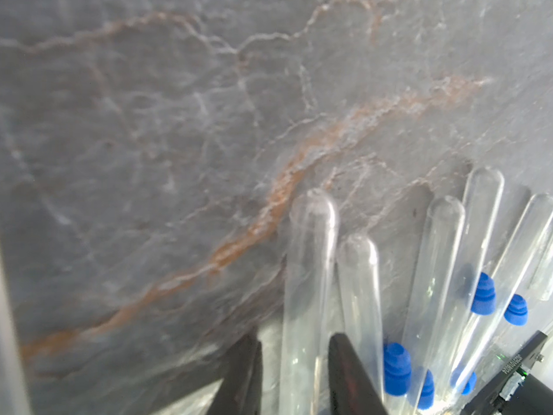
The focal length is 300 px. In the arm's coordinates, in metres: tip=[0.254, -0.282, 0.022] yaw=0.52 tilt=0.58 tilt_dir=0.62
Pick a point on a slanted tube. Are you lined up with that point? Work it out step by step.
Slanted tube: at (313, 238)
Where the gripper would land: (282, 343)
Error right in the picture ≈ 0.011 m
Error up in the picture ≈ 0.035 m
Picture right, in the arm's axes = (cos(yaw), sin(yaw)) = (cos(0.52), sin(0.52)) = (0.868, 0.497)
Picture up, in the arm's axes = (-sin(yaw), cos(yaw)) = (-0.497, 0.868)
Move = error right · picture right + error up · picture up = 0.011 · (0.868, 0.497) + 0.035 · (-0.497, 0.868) = (-0.008, 0.036) m
Target = tip + move = (0.254, -0.282) + (-0.008, 0.036) = (0.246, -0.246) m
Length of the move = √((-0.008)² + 0.036²) = 0.037 m
Lined up (within 0.02 m)? 0.037 ≥ 0.02, so no
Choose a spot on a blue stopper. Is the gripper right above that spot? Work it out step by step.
Blue stopper: at (397, 358)
Where the gripper would land: (282, 343)
Error right in the picture ≈ 0.057 m
Error up in the picture ≈ -0.038 m
Picture right, in the arm's axes = (cos(yaw), sin(yaw)) = (cos(0.52), sin(0.52)) = (0.868, 0.497)
Picture up, in the arm's axes = (-sin(yaw), cos(yaw)) = (-0.497, 0.868)
Move = error right · picture right + error up · picture up = 0.057 · (0.868, 0.497) + (-0.038) · (-0.497, 0.868) = (0.068, -0.005) m
Target = tip + move = (0.254, -0.282) + (0.068, -0.005) = (0.322, -0.287) m
Length of the move = √(0.068² + (-0.005)²) = 0.068 m
Lined up (within 0.02 m)? 0.068 ≥ 0.02, so no
